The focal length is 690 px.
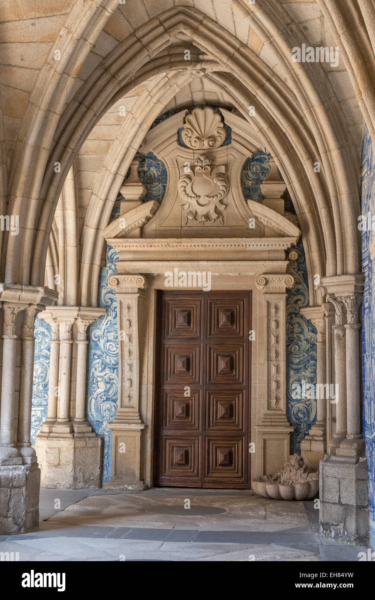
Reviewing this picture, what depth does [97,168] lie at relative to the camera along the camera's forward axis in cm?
703

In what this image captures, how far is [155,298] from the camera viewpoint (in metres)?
7.08

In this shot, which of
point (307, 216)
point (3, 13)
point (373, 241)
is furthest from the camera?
point (307, 216)

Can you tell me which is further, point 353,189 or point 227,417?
point 227,417

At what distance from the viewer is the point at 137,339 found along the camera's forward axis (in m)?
6.91

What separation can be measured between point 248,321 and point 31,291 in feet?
9.07

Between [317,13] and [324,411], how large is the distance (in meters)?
3.56

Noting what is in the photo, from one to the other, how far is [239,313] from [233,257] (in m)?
0.63

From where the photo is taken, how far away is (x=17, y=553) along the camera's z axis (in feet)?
13.2

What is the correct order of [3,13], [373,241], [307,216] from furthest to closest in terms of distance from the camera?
[307,216] → [3,13] → [373,241]

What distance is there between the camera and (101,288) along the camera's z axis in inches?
284

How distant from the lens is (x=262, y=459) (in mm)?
6594

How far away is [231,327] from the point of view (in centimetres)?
704

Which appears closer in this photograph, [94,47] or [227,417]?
[94,47]

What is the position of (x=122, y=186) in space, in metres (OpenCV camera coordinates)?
(-0.68, -1.19, 7.17)

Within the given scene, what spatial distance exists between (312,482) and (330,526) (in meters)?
1.35

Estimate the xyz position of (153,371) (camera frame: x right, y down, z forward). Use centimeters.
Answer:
(-35, 72, 696)

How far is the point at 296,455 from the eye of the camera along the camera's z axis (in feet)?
20.0

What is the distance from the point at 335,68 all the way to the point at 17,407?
128 inches

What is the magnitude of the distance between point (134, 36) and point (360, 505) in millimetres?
3803

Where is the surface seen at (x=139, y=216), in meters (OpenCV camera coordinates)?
(-0.48, -0.85, 6.98)

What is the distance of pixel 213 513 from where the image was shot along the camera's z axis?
554cm

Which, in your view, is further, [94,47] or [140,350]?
[140,350]
